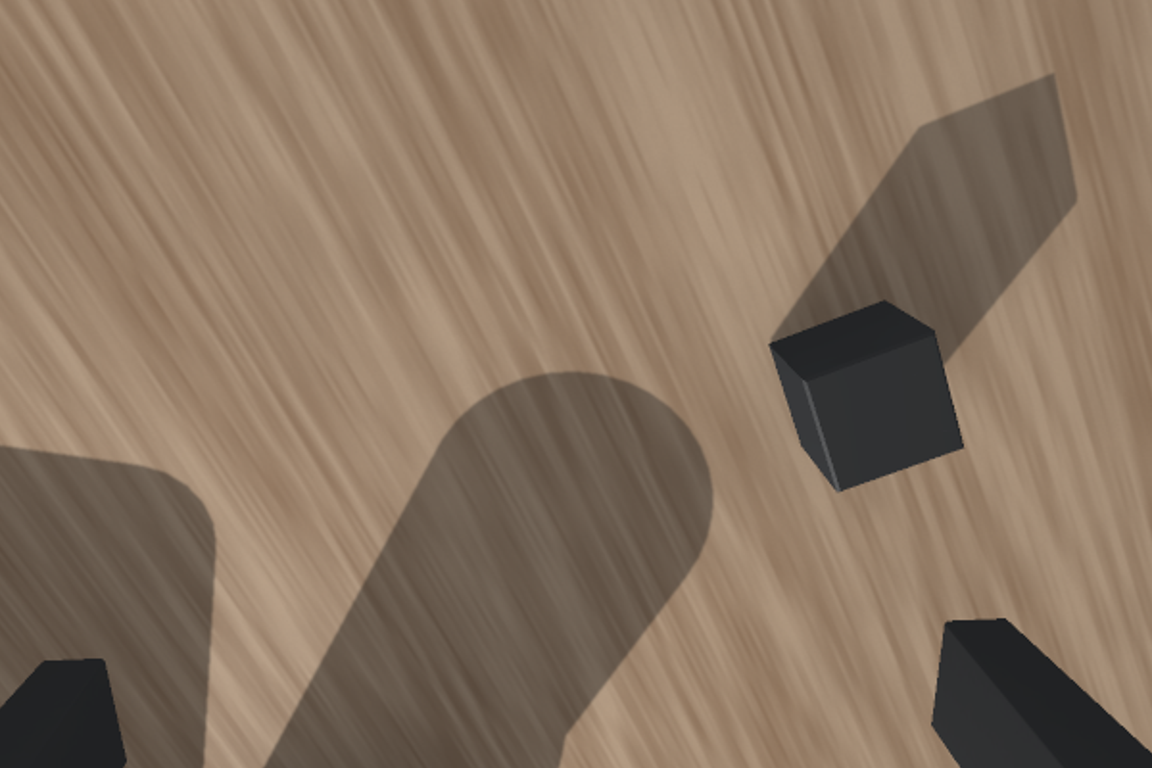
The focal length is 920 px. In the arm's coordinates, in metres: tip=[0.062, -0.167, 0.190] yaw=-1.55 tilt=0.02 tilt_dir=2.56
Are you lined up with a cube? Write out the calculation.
Cube: pixel (868, 394)
Spot straight below the gripper: (519, 344)
Offset right in the picture ≈ 0.082 m
Offset up in the picture ≈ -0.007 m
Picture right, in the arm's axes = (cos(yaw), sin(yaw)) = (cos(-1.55), sin(-1.55)) = (0.021, -1.000)
Picture up, in the arm's axes = (-sin(yaw), cos(yaw)) = (1.000, 0.021)
Move = offset right × picture right + offset up × picture up = 0.082 × (0.021, -1.000) + (-0.007) × (1.000, 0.021) = (-0.005, -0.082) m
Goal = tip + move = (0.062, -0.167) + (-0.005, -0.082) = (0.057, -0.249) m
Distance to move = √((-0.005)² + (-0.082)²) = 0.082 m
Lined up (within 0.02 m)? 0.082 ≥ 0.02, so no
